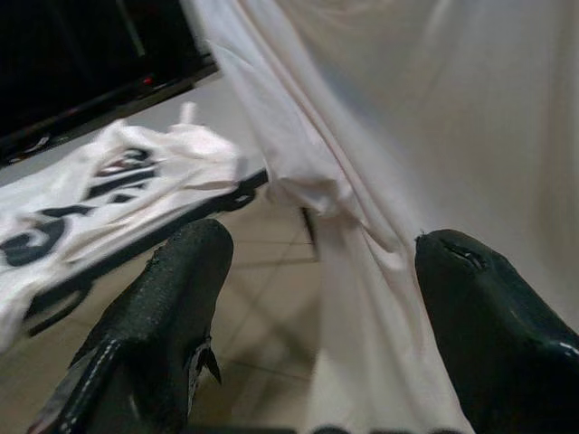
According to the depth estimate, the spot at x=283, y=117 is 33 centimeters from the camera.
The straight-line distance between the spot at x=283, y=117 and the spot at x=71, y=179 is 35 centimeters.
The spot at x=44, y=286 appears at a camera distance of 29 centimeters.
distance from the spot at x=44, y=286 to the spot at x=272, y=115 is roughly 24 centimeters
